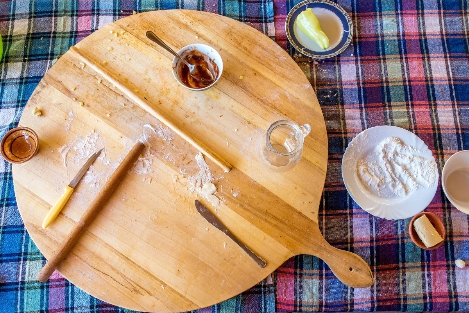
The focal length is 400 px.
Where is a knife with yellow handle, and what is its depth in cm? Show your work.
Location: (68, 191)
Endpoints: (42, 227), (103, 148)
Apparent size = √((103 - 42)² + (227 - 148)²) = 100 px
True size ≈ 20.2 cm
Distance from the camera = focal length × true size / apparent size = 400 × 20.2 / 100 = 80.8 cm
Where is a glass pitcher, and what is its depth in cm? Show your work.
Location: (282, 145)
Endpoints: (265, 165), (305, 124)
Apparent size = √((305 - 265)² + (165 - 124)²) = 57 px
True size ≈ 11.8 cm
Distance from the camera = focal length × true size / apparent size = 400 × 11.8 / 57 = 82.8 cm
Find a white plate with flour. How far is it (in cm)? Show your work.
Location: (389, 172)
Endpoints: (348, 143), (430, 202)
Apparent size = √((430 - 348)² + (202 - 143)²) = 101 px
True size ≈ 21.5 cm
Distance from the camera = focal length × true size / apparent size = 400 × 21.5 / 101 = 85.1 cm
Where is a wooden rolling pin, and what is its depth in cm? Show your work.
Location: (150, 108)
Endpoints: (70, 48), (230, 169)
Apparent size = √((230 - 70)² + (169 - 48)²) = 201 px
True size ≈ 41.7 cm
Distance from the camera = focal length × true size / apparent size = 400 × 41.7 / 201 = 83.0 cm
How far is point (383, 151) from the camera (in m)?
0.862
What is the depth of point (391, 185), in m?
0.856
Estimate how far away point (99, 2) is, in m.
1.005
